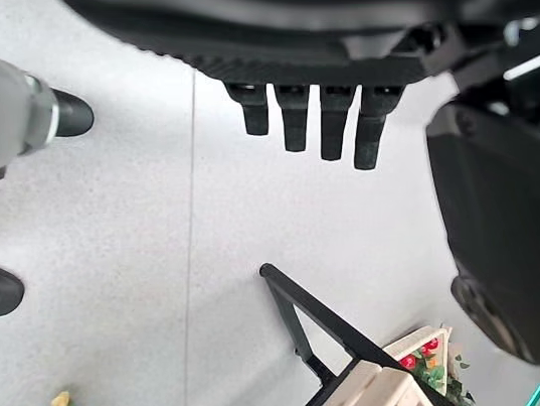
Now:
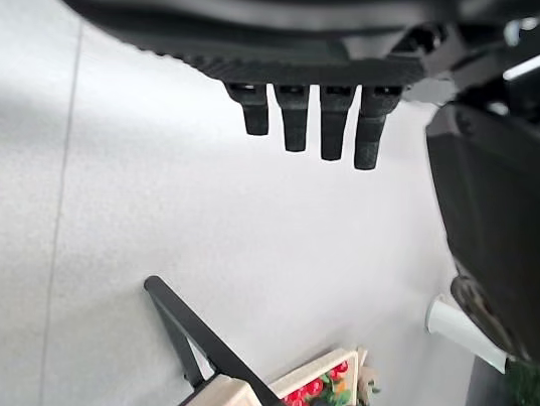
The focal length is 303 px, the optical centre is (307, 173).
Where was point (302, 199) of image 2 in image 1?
[386, 183]
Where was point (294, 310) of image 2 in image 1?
[383, 291]
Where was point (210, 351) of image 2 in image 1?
[344, 336]
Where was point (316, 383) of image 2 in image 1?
[409, 358]
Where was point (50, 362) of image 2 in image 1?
[192, 343]
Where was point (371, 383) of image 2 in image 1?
[458, 358]
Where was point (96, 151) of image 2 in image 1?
[214, 154]
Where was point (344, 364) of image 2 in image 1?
[434, 341]
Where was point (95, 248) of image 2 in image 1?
[219, 242]
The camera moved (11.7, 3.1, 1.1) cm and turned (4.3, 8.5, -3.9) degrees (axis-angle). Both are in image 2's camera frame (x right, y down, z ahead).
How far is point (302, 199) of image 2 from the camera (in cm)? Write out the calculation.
Same point in image 1: (386, 183)
Lens distortion: small
Without the rotation = (386, 183) rotated by (-4.3, -8.5, 3.9) degrees = (338, 209)
Shift in x = 338 - 302 = 36 px
Pixels from centre = 338 - 307 = 31 px
Depth = (focal length * move right - pixels from centre * move ahead) / shift = (303 * 11.7 - 31 * 1.1) / 36 = (3545.1 - 34.1) / 36 = 3511 / 36 = 97.5 cm
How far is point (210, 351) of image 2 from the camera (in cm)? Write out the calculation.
Same point in image 1: (344, 336)
Lens distortion: small
Without the rotation = (344, 336) rotated by (-4.3, -8.5, 3.9) degrees = (287, 367)
Shift in x = 287 - 210 = 77 px
Pixels from centre = 287 - 307 = -20 px
Depth = (focal length * move right - pixels from centre * move ahead) / shift = (303 * 11.7 - (-20) * 1.1) / 77 = (3545.1 - (-22)) / 77 = 3567.1 / 77 = 46.3 cm
